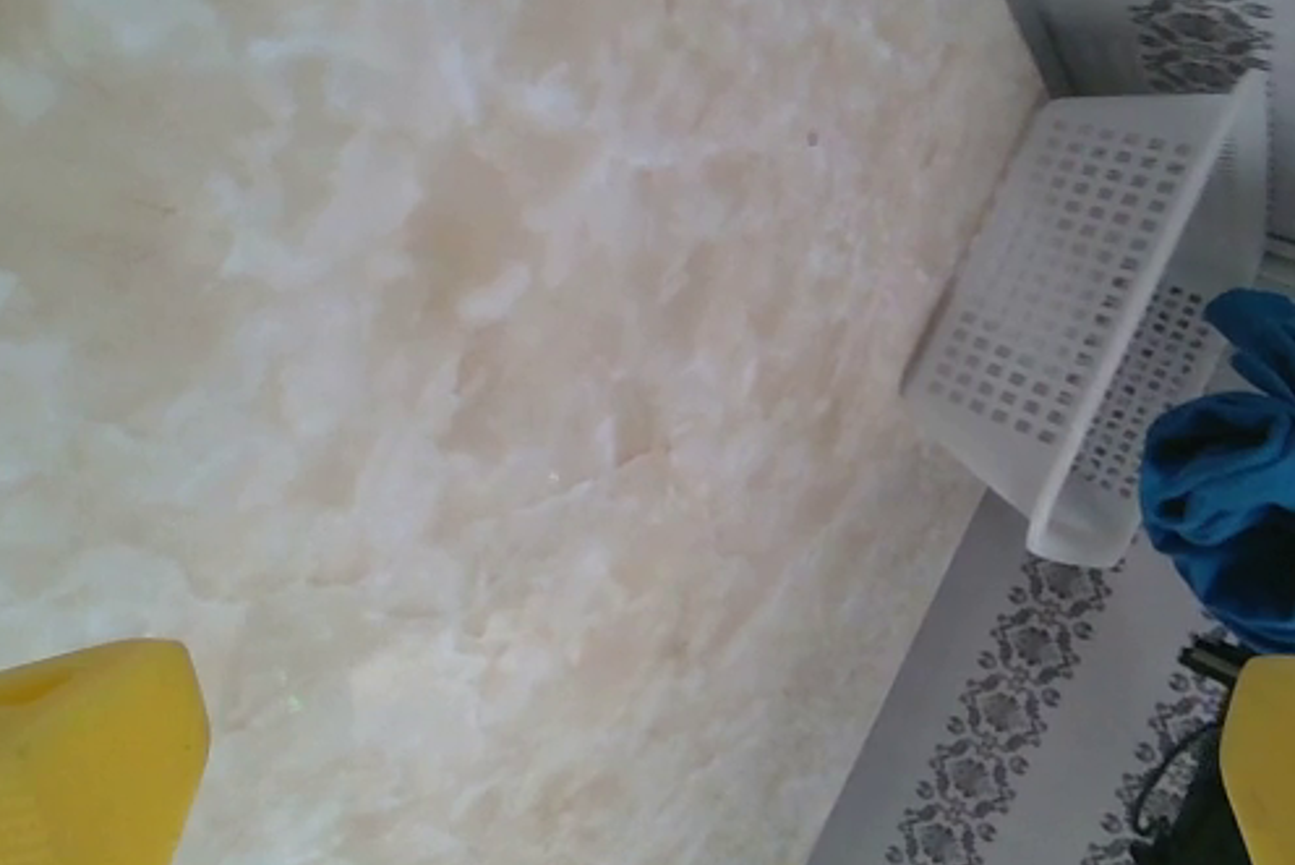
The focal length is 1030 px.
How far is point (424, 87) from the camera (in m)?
0.246
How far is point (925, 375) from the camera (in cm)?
56.0
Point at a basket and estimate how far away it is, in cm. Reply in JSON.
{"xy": [1066, 338], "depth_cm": 50.2}
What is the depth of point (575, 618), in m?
0.390
